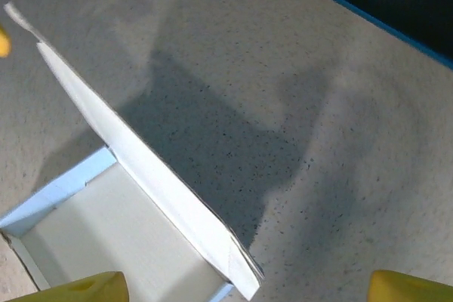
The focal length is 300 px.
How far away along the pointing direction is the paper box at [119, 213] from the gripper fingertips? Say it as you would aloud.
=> Two hundred one millimetres.
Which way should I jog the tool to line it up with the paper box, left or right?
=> Left.
